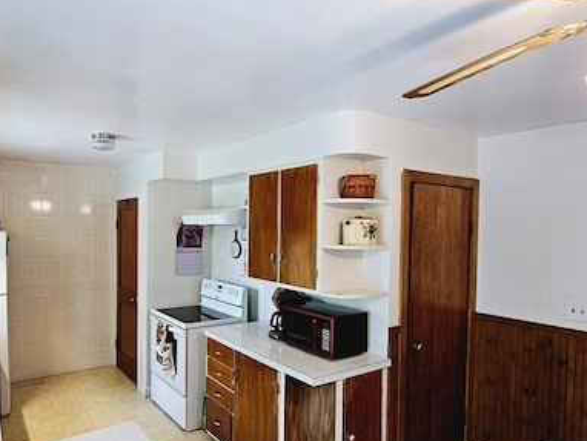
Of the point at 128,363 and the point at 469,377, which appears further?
the point at 128,363

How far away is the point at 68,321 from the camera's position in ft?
13.7

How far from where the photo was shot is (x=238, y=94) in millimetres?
2062

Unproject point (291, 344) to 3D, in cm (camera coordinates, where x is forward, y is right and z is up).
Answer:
(276, -4, -83)

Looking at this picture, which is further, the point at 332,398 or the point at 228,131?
the point at 228,131

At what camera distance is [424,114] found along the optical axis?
2.53m

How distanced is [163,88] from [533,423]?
3.04 m

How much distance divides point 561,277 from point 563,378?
2.03ft

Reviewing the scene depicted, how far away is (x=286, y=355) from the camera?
8.36 ft

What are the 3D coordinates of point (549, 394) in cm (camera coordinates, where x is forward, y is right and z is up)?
(283, 157, -110)

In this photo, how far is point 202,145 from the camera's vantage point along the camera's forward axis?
11.0ft

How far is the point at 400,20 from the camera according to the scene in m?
1.38

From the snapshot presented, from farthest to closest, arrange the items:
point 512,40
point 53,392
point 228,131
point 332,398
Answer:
point 53,392, point 228,131, point 332,398, point 512,40

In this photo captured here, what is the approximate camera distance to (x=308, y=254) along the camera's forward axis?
257cm

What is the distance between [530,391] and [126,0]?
316 centimetres

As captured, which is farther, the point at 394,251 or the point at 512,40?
the point at 394,251

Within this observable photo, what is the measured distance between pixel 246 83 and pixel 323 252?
1088 millimetres

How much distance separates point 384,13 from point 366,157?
1.31 meters

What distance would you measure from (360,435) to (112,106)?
2.34 metres

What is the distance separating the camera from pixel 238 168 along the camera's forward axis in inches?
125

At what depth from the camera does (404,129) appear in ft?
8.73

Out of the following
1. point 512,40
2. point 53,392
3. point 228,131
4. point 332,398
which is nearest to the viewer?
point 512,40

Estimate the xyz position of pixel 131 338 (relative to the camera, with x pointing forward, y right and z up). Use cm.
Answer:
(410, -172, -125)
